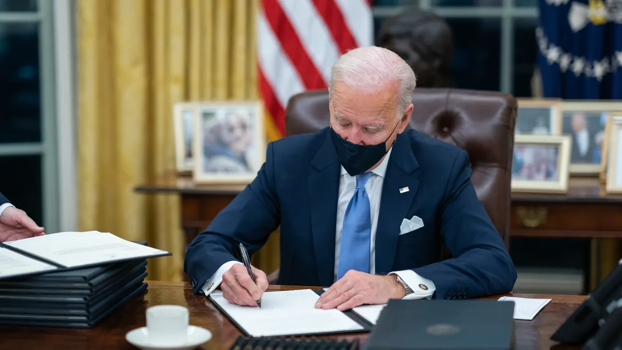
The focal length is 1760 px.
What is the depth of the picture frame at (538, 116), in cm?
586.0
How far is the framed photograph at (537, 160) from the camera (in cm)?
565.9
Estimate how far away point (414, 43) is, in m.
5.735
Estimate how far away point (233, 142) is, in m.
5.939
